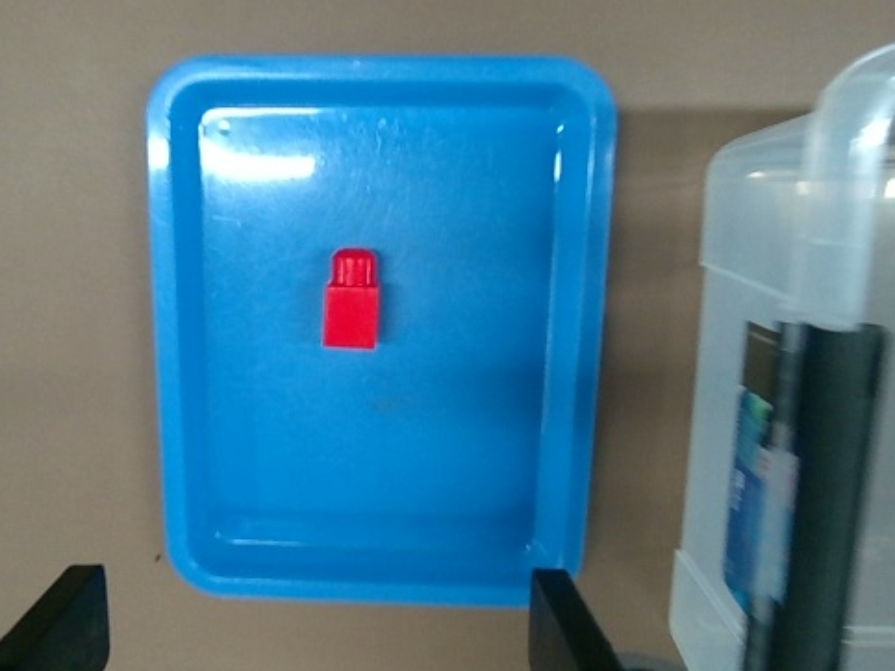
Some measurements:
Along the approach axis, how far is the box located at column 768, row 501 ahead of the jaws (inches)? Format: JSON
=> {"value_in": 5.5}
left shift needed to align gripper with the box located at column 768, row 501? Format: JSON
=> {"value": false}
